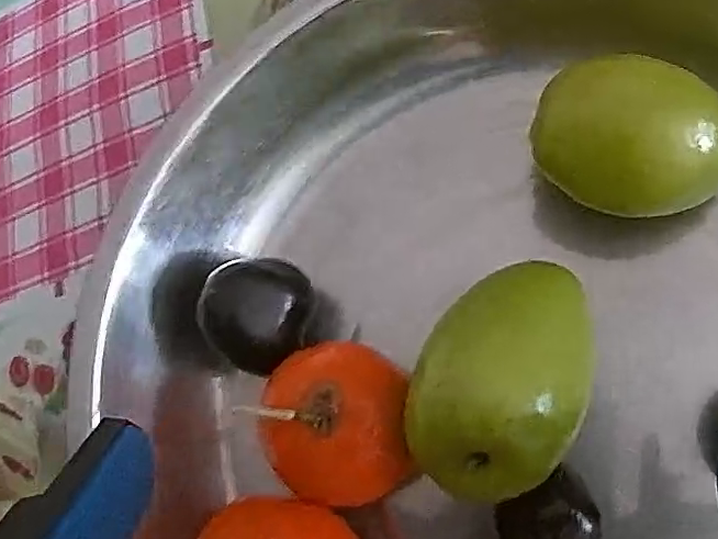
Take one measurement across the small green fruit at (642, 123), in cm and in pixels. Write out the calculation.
Physical size ~ 3.7 cm
Opposite edges: (618, 215), (659, 61)
Size in the image = sqrt((659 - 618)**2 + (215 - 61)**2) = 159 px
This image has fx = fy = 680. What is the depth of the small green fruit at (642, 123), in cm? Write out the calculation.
Distance = focal length * physical size / size in the image = 680 * 3.7 / 159 = 15.8 cm
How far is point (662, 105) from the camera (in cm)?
14.3
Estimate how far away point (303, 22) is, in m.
0.17
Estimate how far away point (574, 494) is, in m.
0.13
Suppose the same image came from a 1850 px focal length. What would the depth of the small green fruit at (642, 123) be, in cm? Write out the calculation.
Distance = focal length * physical size / size in the image = 1850 * 3.7 / 159 = 43.1 cm
